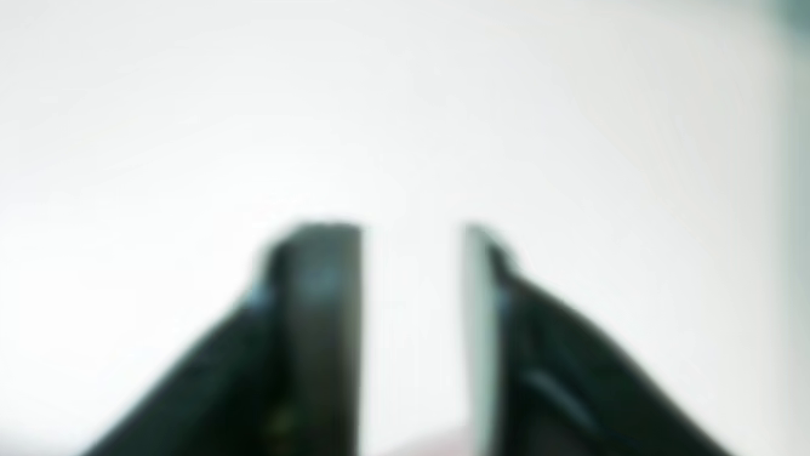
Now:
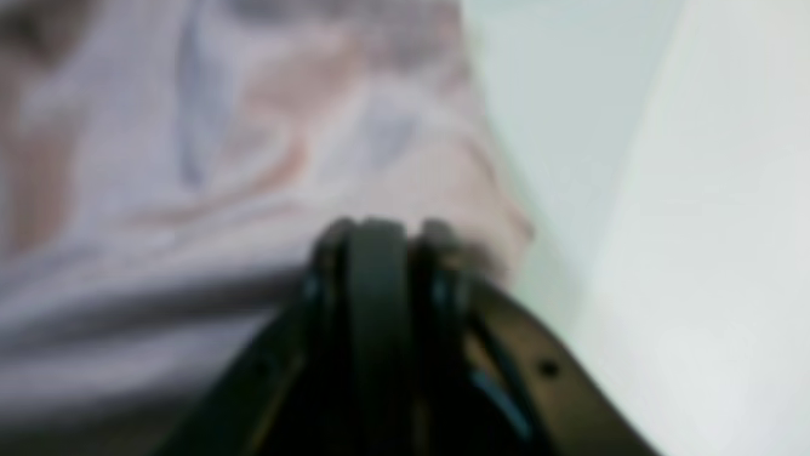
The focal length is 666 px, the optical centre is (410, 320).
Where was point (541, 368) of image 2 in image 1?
on the gripper
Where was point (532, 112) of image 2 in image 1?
out of view
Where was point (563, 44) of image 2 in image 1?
out of view
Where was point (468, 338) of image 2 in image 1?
on the gripper
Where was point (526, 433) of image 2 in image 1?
on the gripper
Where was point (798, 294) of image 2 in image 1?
out of view
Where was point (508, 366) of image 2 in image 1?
on the gripper
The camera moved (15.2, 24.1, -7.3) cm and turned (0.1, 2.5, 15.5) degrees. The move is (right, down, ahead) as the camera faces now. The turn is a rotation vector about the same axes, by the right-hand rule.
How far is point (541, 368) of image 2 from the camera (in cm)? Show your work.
Match in image 1: it moves with the camera, so can't triangulate
Depth ≈ 8.4 cm
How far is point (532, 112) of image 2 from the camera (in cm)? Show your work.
Match in image 1: out of view, so can't triangulate
Depth ≈ 28.7 cm
